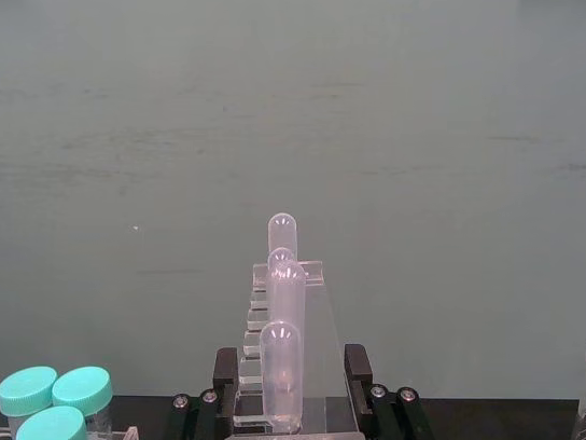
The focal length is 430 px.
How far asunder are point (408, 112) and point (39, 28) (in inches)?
23.50

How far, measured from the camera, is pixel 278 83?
661 mm

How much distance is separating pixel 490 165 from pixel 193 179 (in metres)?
0.485

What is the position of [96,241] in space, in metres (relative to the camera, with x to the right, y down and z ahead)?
(-0.358, 0.038, 0.755)

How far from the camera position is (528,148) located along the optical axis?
0.674 m

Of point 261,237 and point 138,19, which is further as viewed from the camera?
point 261,237

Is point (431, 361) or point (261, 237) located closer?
point (261, 237)

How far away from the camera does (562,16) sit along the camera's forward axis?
2.075ft

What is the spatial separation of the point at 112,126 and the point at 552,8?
0.698 metres

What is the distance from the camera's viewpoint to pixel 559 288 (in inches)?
29.55

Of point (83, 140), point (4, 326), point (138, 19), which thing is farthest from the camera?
point (4, 326)

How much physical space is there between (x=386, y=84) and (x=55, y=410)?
0.596m

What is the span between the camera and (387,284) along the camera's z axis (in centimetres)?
76.7

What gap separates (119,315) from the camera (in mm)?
804

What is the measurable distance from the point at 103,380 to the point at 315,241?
51.3 cm

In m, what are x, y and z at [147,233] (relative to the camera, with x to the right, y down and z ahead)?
(-0.262, 0.024, 0.750)

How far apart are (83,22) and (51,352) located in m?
0.629

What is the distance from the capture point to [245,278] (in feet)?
2.540

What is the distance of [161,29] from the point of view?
2.105ft

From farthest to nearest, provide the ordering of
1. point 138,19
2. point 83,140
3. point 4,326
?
point 4,326, point 83,140, point 138,19

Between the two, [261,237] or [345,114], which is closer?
[345,114]

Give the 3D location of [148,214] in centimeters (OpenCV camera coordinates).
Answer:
(-25.6, -1.0, 73.8)

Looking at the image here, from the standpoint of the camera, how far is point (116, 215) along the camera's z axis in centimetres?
74.0
